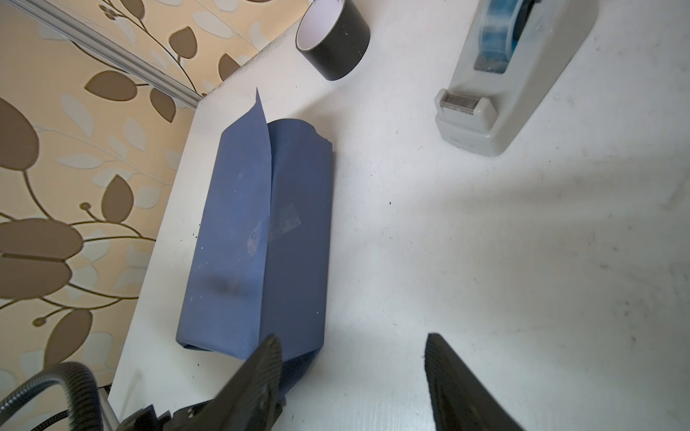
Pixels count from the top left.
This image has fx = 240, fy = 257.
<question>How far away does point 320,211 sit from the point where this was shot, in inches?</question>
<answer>roughly 9.5 in</answer>
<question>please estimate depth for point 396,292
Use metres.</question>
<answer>roughly 0.193 m</answer>
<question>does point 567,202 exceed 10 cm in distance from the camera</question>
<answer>yes</answer>
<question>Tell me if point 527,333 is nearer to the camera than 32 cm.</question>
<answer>yes</answer>
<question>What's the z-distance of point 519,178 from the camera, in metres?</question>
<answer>roughly 0.163 m</answer>
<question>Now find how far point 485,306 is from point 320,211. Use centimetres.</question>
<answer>roughly 15.6 cm</answer>
